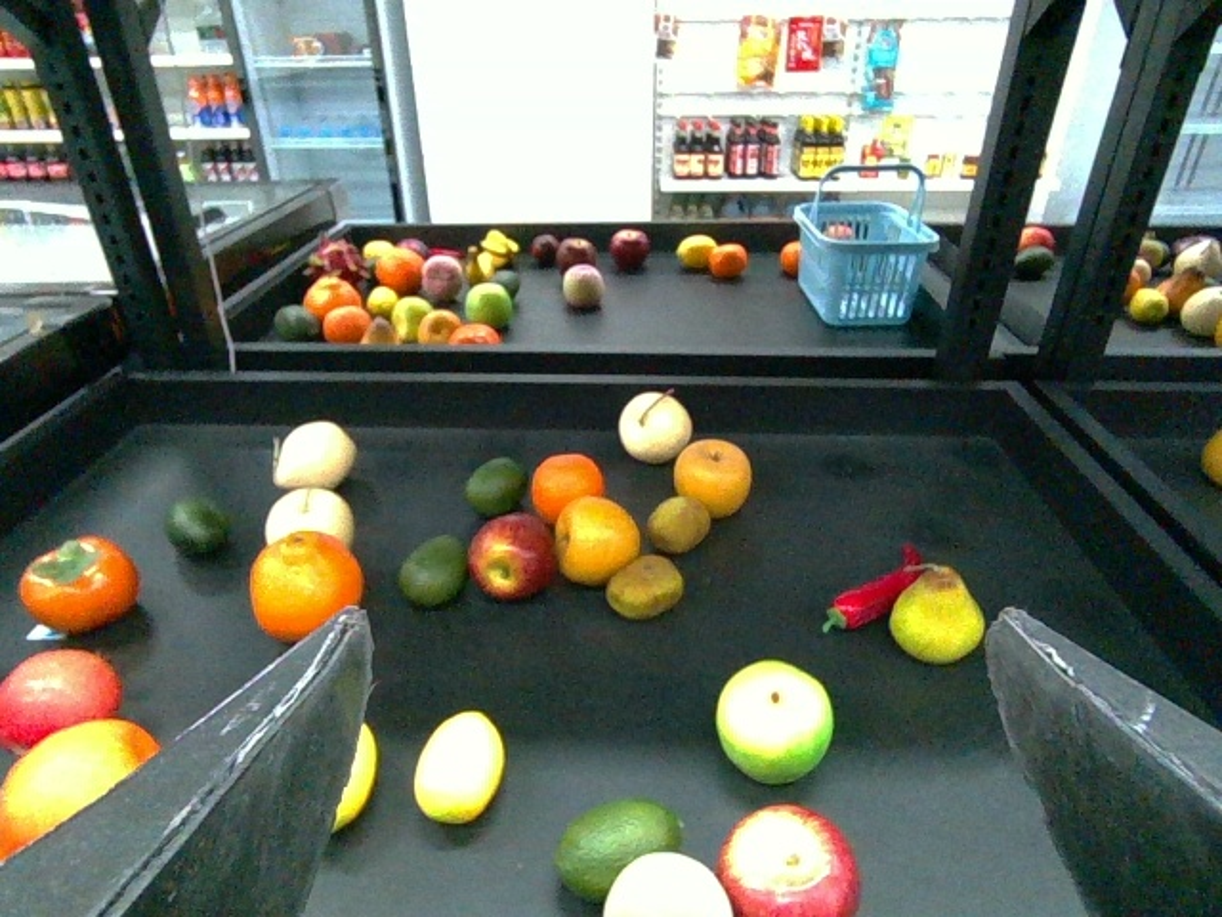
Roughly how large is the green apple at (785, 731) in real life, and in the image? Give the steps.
Actual size ≈ 8.2 cm
Edges: (731, 677), (816, 762)
Size in pixels = sqrt((816 - 731)^2 + (762 - 677)^2) = 120 px
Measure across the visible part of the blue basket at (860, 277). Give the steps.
Actual size ≈ 24.3 cm
Edges: (802, 249), (937, 243)
Size in pixels = sqrt((937 - 802)^2 + (249 - 243)^2) = 135 px
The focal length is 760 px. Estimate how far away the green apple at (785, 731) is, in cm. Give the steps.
Distance from the camera = focal length * actual size / size in pixels = 760 * 8.2 / 120 = 51.9 cm
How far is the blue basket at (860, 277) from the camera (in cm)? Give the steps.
Distance from the camera = focal length * actual size / size in pixels = 760 * 24.3 / 135 = 136.8 cm
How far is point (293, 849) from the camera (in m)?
0.082
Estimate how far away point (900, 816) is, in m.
0.529
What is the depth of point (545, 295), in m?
1.507
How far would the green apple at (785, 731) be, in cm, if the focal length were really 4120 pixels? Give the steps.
Distance from the camera = focal length * actual size / size in pixels = 4120 * 8.2 / 120 = 281.5 cm
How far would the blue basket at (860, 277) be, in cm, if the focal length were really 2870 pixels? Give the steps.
Distance from the camera = focal length * actual size / size in pixels = 2870 * 24.3 / 135 = 516.6 cm
